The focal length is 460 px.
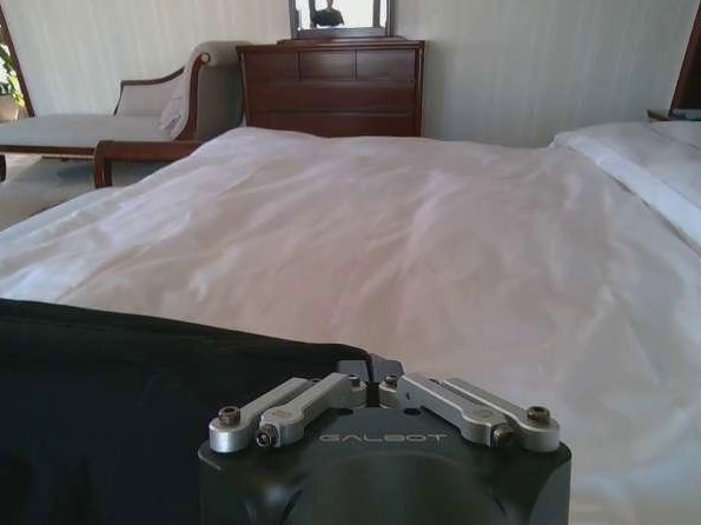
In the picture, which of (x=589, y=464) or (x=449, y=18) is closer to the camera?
(x=589, y=464)

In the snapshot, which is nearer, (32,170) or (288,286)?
(288,286)

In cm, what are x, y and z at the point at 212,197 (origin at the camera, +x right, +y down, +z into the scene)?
(-25.9, -12.3, 86.4)

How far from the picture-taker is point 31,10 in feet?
11.07

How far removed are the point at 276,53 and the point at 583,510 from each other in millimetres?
2886

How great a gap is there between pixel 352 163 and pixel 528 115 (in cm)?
243.2

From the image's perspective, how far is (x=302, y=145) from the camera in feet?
4.15

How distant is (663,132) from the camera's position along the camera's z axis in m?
1.18

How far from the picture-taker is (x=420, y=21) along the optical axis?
9.712 feet

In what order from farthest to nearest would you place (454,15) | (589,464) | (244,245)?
(454,15) > (244,245) > (589,464)

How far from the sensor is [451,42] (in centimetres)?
297.9

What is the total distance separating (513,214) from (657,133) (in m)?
0.68

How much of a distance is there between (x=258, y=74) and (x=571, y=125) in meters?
2.05

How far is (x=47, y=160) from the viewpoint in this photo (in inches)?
149.36

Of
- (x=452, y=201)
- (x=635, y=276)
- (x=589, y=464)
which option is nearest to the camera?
(x=589, y=464)

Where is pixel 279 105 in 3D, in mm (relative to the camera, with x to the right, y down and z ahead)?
(-442, -982, 2870)

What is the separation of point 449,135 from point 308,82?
3.451 feet

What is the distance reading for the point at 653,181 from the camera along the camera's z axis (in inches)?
32.49

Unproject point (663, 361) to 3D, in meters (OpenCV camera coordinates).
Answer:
(0.302, 0.096, 0.446)

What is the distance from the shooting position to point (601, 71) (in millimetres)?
2887

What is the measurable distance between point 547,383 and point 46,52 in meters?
4.33

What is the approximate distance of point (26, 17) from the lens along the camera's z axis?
3400 millimetres
